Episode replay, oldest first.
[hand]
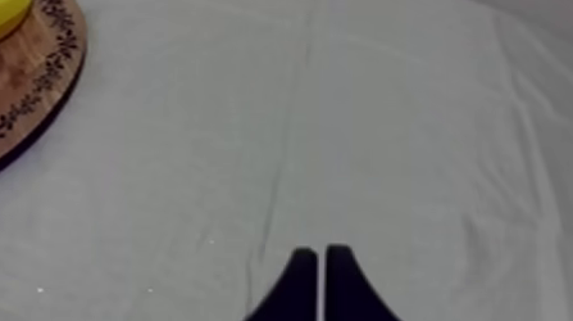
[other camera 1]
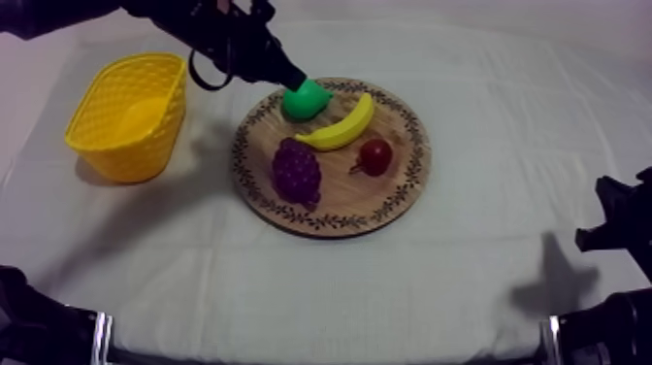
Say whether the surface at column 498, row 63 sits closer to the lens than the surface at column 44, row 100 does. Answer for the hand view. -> no
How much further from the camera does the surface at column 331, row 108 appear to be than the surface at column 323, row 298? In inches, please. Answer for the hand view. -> about 12.2 in
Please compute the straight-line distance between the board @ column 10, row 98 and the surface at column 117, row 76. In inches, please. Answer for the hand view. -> about 3.5 in
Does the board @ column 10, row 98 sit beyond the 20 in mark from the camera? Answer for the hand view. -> no
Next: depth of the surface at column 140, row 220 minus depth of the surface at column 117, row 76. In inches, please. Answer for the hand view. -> about -3.2 in
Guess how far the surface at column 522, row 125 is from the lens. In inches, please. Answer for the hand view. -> about 17.2 in
